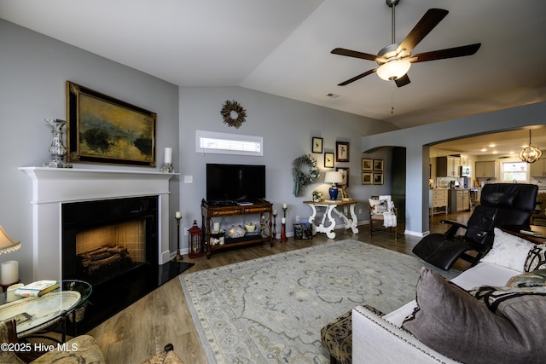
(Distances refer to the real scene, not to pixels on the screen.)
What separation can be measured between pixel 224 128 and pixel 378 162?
438cm

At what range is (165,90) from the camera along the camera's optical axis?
3.23 m

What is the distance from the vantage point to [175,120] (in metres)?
3.38

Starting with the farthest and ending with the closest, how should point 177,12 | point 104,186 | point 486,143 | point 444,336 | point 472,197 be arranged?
1. point 472,197
2. point 486,143
3. point 104,186
4. point 177,12
5. point 444,336

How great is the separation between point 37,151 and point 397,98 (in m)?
5.43

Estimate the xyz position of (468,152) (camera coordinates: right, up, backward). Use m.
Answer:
(7.24, 1.10, -8.03)

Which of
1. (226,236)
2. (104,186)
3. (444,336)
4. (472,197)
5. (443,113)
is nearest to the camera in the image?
(444,336)

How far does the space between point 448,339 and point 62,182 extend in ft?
9.50

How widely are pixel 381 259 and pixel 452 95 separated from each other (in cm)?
354

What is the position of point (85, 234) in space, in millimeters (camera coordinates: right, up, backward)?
(-2068, -584, -2396)

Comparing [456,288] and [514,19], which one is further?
[514,19]

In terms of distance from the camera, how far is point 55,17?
1.86 m

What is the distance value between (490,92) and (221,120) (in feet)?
16.1

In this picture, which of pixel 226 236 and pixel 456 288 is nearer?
pixel 456 288

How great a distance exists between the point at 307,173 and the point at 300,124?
106 centimetres

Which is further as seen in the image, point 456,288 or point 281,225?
point 281,225

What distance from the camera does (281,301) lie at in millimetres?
2107

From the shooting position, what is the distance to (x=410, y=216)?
471 centimetres

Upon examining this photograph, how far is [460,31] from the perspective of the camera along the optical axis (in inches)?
94.7

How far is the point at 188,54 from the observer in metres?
2.59

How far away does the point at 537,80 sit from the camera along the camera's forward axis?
3518mm

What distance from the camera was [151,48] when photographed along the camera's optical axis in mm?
2398

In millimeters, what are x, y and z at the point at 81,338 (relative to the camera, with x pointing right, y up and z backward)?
(-1010, -823, -1145)
